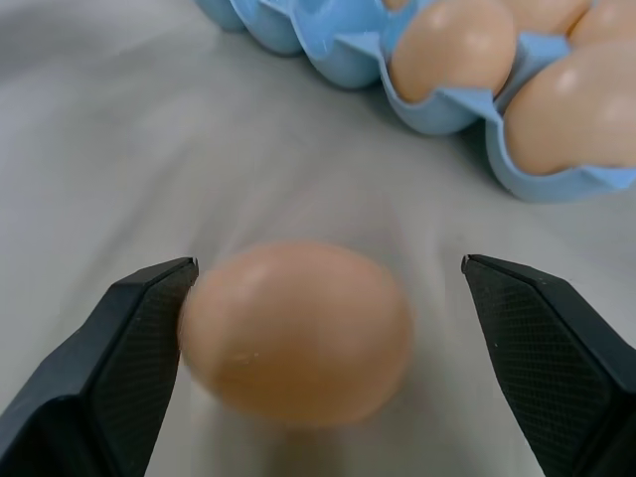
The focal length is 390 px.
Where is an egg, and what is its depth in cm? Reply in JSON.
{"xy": [296, 330], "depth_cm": 7.5}
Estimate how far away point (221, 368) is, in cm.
7.5
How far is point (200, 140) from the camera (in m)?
0.164
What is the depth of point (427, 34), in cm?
12.8
